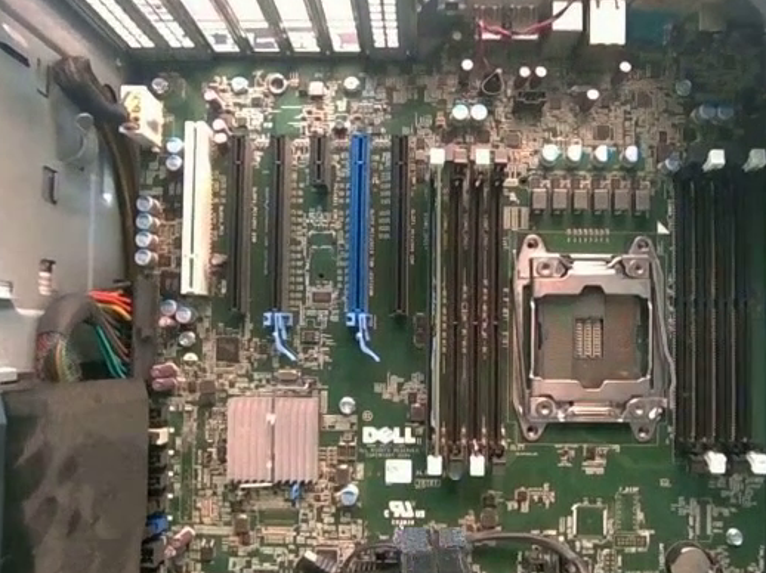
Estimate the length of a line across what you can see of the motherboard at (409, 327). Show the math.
Actual span ≈ 30.7 cm
Edge pixels: (160, 331), (761, 322)
Apparent span = sqrt((761 - 160)^2 + (331 - 322)^2) = 601 px
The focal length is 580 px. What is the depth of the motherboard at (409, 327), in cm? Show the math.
Depth = focal length * actual span / apparent span = 580 * 30.7 / 601 = 29.6 cm
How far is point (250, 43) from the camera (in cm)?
29.0
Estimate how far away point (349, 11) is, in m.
0.260
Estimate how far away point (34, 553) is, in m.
0.194
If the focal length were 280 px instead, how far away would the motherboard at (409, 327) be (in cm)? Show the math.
Depth = focal length * actual span / apparent span = 280 * 30.7 / 601 = 14.3 cm
